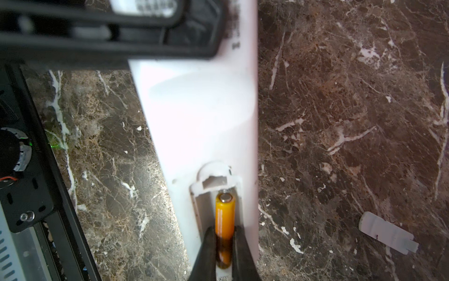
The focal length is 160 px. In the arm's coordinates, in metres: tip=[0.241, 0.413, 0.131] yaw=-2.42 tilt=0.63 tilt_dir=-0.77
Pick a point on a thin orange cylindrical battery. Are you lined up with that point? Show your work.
Thin orange cylindrical battery: pixel (225, 200)
Going straight down, the gripper lands at: (221, 235)
Error right in the image ≈ 0.004 m
Error up in the image ≈ 0.022 m
Image right, in the arm's axes = (cos(yaw), sin(yaw)) = (cos(-2.42), sin(-2.42)) = (-0.751, -0.661)
Image up, in the arm's axes = (-sin(yaw), cos(yaw)) = (0.661, -0.751)
Move = error right × image right + error up × image up = 0.004 × (-0.751, -0.661) + 0.022 × (0.661, -0.751) = (0.012, -0.019) m
Goal = tip + move = (0.241, 0.413) + (0.012, -0.019) = (0.253, 0.394) m
Length of the move = √(0.012² + (-0.019)²) = 0.022 m
Lined up (within 0.02 m)? 0.022 ≥ 0.02, so no
